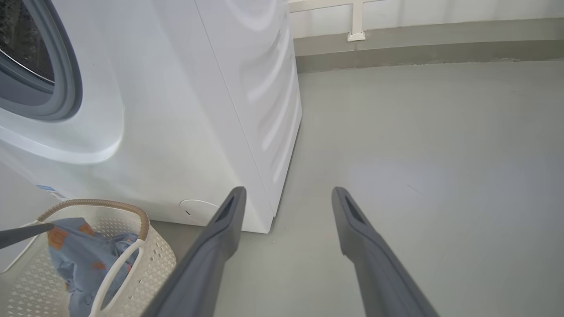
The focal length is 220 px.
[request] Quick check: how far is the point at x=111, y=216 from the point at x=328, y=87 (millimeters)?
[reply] 704 mm.
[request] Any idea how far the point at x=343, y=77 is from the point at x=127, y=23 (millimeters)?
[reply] 750 mm.
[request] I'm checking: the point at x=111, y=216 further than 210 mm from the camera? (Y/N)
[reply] Y.
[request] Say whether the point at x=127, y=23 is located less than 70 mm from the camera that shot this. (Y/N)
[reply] N.
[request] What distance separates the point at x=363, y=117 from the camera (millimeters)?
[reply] 616 mm.
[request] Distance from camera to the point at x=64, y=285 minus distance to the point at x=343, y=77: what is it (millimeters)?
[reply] -393 mm.
